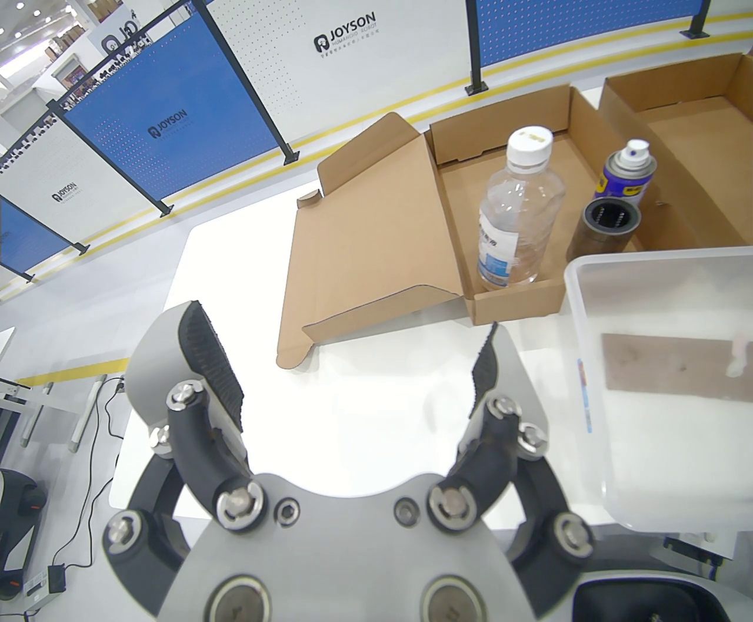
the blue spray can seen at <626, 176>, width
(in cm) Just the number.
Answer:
4.5
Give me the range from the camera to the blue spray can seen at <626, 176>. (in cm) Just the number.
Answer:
25.2
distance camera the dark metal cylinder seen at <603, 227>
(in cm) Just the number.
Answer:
26.0
